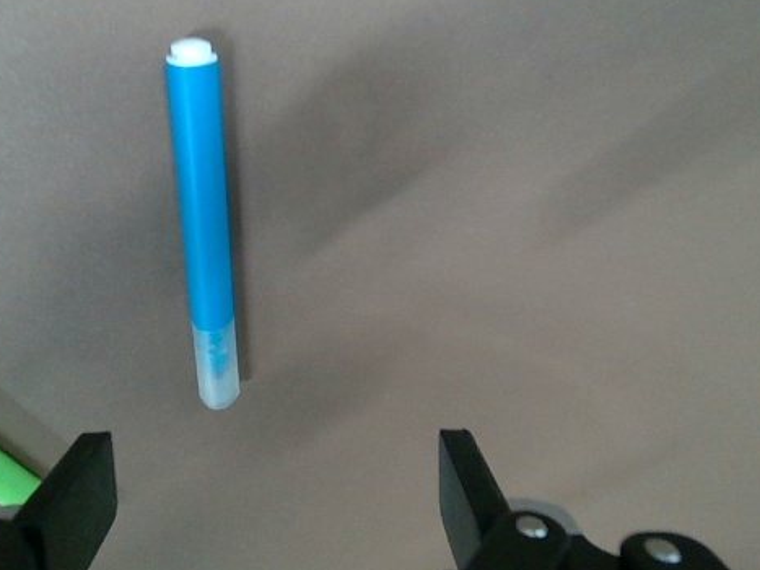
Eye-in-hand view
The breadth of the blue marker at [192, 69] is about 0.6 inches.
